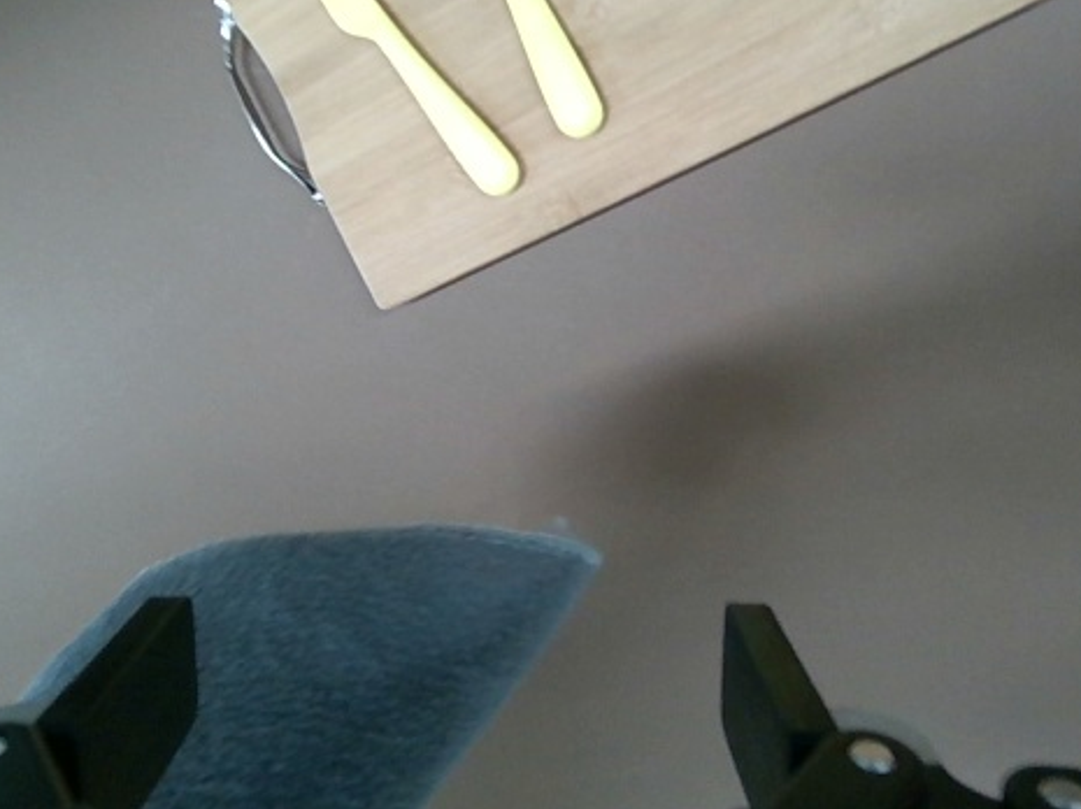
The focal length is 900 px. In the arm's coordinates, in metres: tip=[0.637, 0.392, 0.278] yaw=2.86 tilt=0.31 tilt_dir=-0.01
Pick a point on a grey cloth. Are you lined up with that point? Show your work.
Grey cloth: at (359, 652)
Going straight down, the gripper lands at: (672, 307)
Offset right in the picture ≈ -0.031 m
Offset up in the picture ≈ -0.020 m
Picture right, in the arm's axes = (cos(yaw), sin(yaw)) = (cos(2.86), sin(2.86)) = (-0.961, 0.278)
Picture up, in the arm's axes = (-sin(yaw), cos(yaw)) = (-0.278, -0.961)
Move = offset right × picture right + offset up × picture up = -0.031 × (-0.961, 0.278) + (-0.020) × (-0.278, -0.961) = (0.035, 0.011) m
Target = tip + move = (0.637, 0.392) + (0.035, 0.011) = (0.672, 0.403) m
Distance to move = √(0.035² + 0.011²) = 0.037 m
Lined up (within 0.02 m)? 0.037 ≥ 0.02, so no
